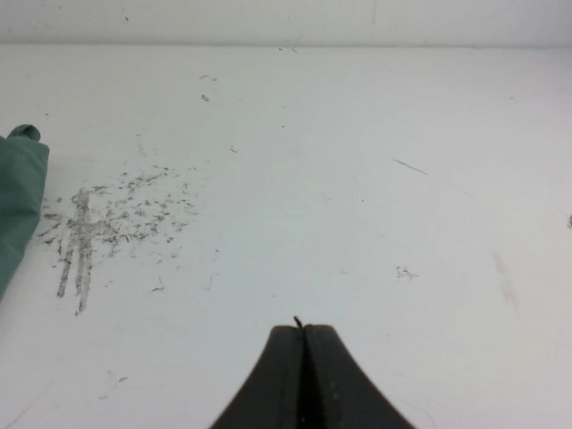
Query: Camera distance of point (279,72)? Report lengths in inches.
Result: The depth is 26.3 inches.
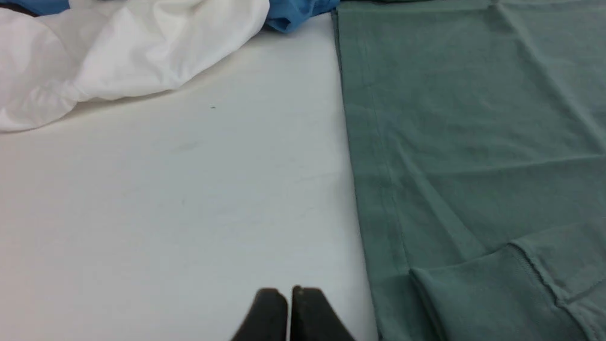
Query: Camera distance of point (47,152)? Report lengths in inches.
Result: The depth is 15.0 inches.
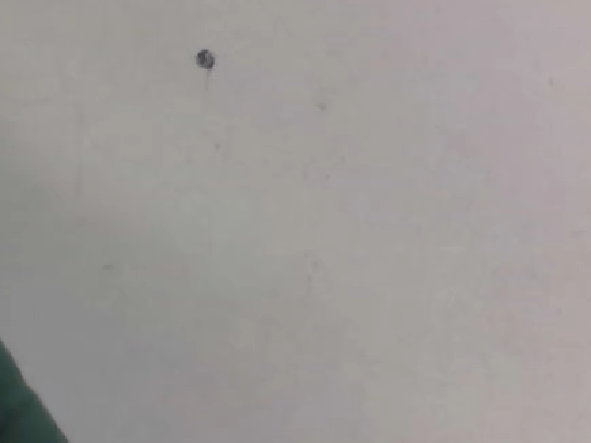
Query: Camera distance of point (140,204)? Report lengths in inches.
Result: The depth is 7.7 inches.
